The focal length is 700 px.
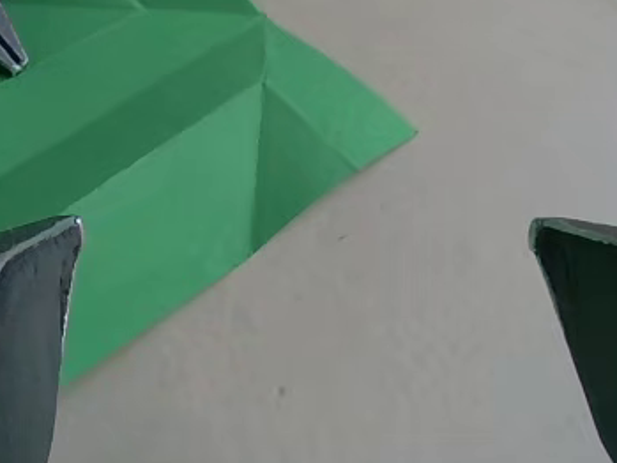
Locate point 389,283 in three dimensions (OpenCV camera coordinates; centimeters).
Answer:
(2.0, 1.3, 17.8)

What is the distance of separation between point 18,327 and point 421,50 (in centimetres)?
17.5

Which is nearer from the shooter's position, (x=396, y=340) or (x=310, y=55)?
(x=396, y=340)

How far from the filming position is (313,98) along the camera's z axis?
0.210 meters

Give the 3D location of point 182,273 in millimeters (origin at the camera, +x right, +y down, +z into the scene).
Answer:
(-33, 10, 179)

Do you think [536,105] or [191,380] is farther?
[536,105]

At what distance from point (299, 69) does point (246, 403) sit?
0.107 m

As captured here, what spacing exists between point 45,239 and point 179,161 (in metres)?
0.112

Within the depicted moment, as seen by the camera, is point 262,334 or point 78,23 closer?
point 262,334

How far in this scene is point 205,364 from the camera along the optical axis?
0.164 metres

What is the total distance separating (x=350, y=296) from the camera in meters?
0.176

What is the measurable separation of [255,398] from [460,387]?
0.154ft

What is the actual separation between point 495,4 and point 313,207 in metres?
0.108

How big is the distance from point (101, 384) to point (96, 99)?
3.68 inches

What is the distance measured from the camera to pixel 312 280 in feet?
0.581

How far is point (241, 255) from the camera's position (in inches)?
7.23

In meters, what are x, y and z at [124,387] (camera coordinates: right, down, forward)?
(-0.042, 0.036, 0.161)

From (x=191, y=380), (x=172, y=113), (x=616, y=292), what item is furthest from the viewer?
(x=172, y=113)

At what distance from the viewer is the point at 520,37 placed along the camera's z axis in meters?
0.228

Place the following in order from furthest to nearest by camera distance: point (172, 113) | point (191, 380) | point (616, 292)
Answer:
point (172, 113), point (191, 380), point (616, 292)

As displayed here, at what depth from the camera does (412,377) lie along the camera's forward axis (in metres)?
0.165

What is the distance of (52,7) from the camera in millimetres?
232

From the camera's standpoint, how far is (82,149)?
0.200m
